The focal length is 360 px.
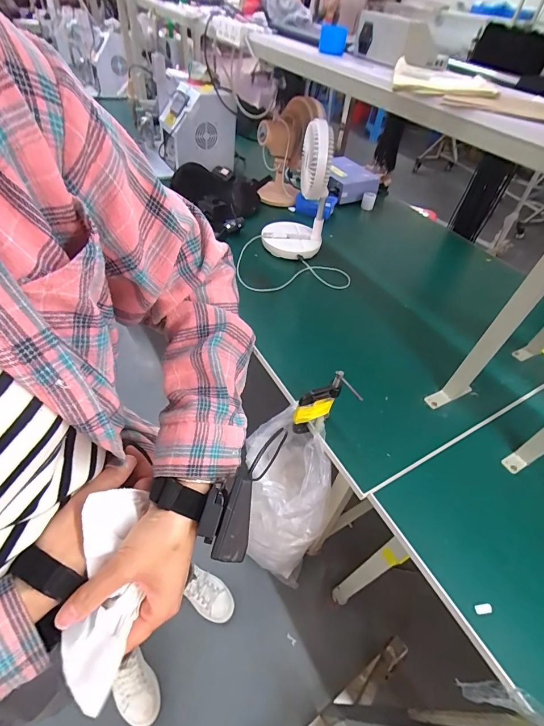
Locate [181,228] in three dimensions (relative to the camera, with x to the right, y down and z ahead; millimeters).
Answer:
(-73, -109, 288)

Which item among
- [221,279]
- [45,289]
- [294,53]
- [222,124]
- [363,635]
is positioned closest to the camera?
[45,289]

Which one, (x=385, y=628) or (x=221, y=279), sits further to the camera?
(x=385, y=628)

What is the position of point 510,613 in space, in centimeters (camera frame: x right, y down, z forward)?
(35.2, 37.1, 52.6)

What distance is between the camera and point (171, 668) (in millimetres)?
1045

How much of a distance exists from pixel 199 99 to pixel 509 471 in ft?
4.898

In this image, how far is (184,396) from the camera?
0.320 m

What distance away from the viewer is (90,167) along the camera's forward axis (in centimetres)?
22.5

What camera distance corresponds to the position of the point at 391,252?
1.367 meters

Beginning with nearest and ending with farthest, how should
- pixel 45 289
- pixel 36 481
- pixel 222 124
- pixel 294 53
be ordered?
pixel 45 289 → pixel 36 481 → pixel 294 53 → pixel 222 124

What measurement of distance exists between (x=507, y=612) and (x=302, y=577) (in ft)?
2.637

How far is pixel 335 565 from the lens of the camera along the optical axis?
1235 mm

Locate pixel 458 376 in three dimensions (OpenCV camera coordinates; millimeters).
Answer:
(425, 32, 809)

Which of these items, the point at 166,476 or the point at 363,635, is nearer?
the point at 166,476

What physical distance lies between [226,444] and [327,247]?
0.996 m

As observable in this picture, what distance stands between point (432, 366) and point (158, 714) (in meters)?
1.169

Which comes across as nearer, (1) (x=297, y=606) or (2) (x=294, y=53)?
(2) (x=294, y=53)

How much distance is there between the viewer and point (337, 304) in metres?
0.990

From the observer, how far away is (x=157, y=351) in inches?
68.68

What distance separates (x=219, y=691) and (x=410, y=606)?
60.9 centimetres

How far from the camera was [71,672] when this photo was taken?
25.4 cm

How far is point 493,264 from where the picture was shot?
116.0 cm

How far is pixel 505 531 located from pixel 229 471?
0.556 metres
